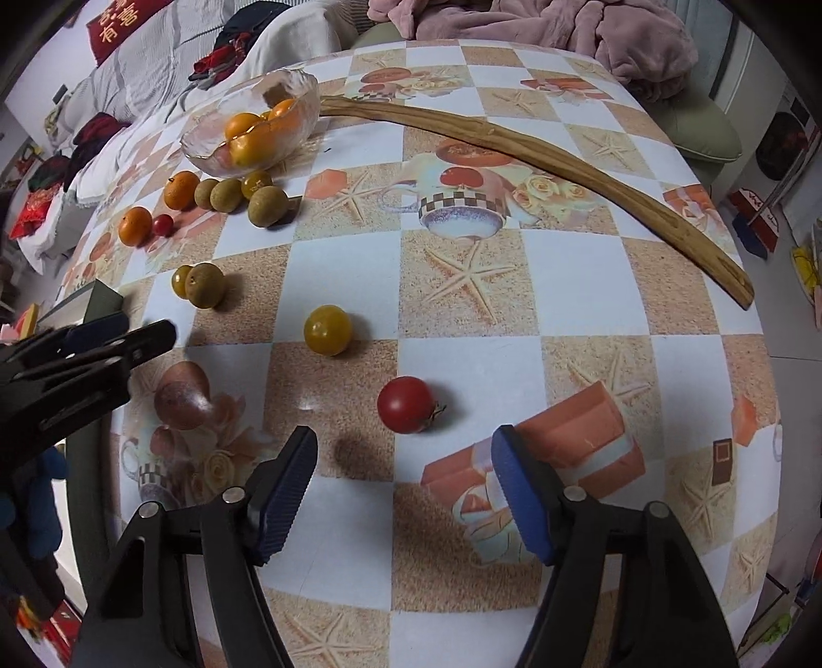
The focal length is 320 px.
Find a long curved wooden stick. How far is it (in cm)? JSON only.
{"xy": [565, 164], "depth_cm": 15.8}
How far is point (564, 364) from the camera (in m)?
0.132
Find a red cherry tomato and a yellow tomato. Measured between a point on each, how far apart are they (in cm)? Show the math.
Red cherry tomato: pixel (405, 405), depth ≈ 11.7 cm
Yellow tomato: pixel (327, 330), depth ≈ 13.2 cm
Difference across the image ≈ 4.4 cm
Depth difference = 13.2 - 11.7 = 1.5 cm
Distance = √(difference across the image² + depth difference²) = √(4.4² + 1.5²) = 4.6 cm
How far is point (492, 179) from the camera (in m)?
0.171
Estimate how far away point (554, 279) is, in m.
0.145
